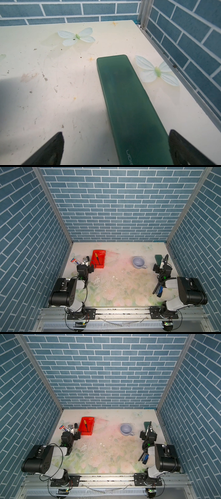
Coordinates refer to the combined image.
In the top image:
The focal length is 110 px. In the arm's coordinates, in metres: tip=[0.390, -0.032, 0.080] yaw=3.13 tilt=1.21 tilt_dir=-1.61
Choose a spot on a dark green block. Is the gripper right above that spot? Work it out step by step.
Dark green block: at (125, 99)
Spot straight below the gripper: (110, 150)
Offset right in the image ≈ 0.025 m
Offset up in the image ≈ 0.063 m
Image right, in the arm's axes = (cos(yaw), sin(yaw)) = (cos(3.13), sin(3.13)) = (-1.000, 0.012)
Image up, in the arm's axes = (-sin(yaw), cos(yaw)) = (-0.012, -1.000)
Move = offset right × image right + offset up × image up = 0.025 × (-1.000, 0.012) + 0.063 × (-0.012, -1.000) = (-0.026, -0.063) m
Goal = tip + move = (0.390, -0.032) + (-0.026, -0.063) = (0.364, -0.095) m
Length of the move = √((-0.026)² + (-0.063)²) = 0.068 m
Lined up (within 0.02 m)? 0.068 ≥ 0.02, so no
